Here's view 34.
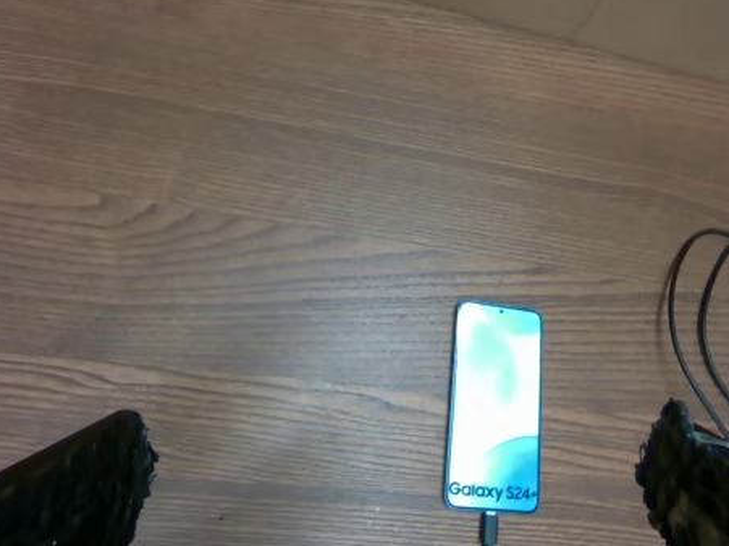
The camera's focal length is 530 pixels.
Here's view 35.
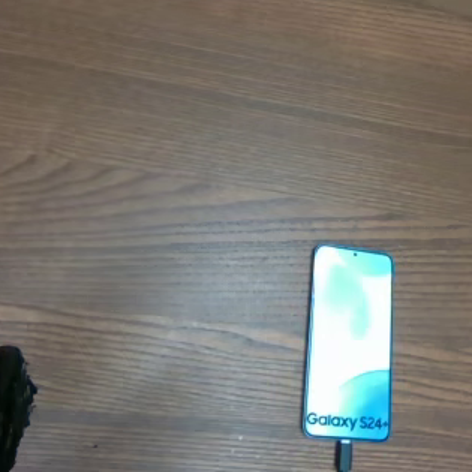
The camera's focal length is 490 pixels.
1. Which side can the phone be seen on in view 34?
Right.
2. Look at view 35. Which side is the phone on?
Right.
